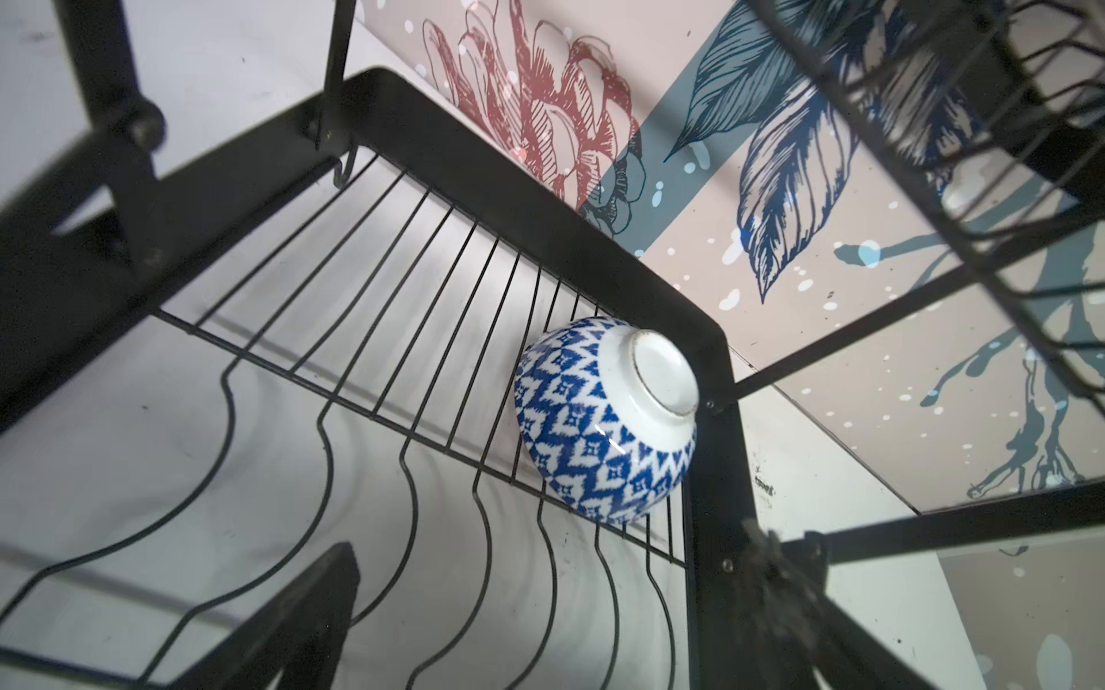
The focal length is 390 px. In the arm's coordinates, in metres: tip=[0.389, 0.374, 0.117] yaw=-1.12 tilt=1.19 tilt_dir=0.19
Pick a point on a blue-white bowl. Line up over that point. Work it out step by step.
Blue-white bowl: pixel (604, 379)
Going straight down, the gripper lands at: (415, 600)
Offset right in the picture ≈ 0.056 m
Offset up in the picture ≈ 0.083 m
Picture right, in the arm's axes = (cos(yaw), sin(yaw)) = (cos(-1.12), sin(-1.12)) = (0.436, -0.900)
Picture up, in the arm's axes = (-sin(yaw), cos(yaw)) = (0.900, 0.436)
Move = offset right · picture right + offset up · picture up = 0.056 · (0.436, -0.900) + 0.083 · (0.900, 0.436) = (0.099, -0.014) m
Target = tip + move = (0.389, 0.374) + (0.099, -0.014) = (0.488, 0.360) m
Distance to move = √(0.099² + (-0.014)²) = 0.100 m
Already lined up (within 0.02 m)? 0.100 ≥ 0.02, so no
